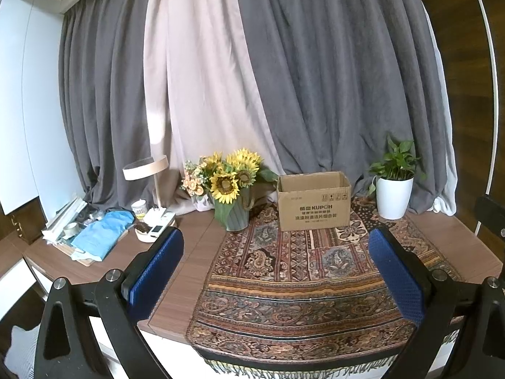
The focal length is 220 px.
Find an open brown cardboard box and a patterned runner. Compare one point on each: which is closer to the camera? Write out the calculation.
Open brown cardboard box: pixel (314, 202), depth ≈ 67.7 cm
Patterned runner: pixel (300, 285), depth ≈ 48.0 cm
Comparison: 48.0 < 67.7
Answer: patterned runner
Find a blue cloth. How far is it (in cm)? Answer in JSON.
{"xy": [100, 234], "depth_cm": 65.5}
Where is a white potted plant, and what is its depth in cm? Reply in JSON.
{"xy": [393, 197], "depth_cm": 66.6}
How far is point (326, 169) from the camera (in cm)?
84.1
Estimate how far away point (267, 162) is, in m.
0.843
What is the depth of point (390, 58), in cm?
62.1
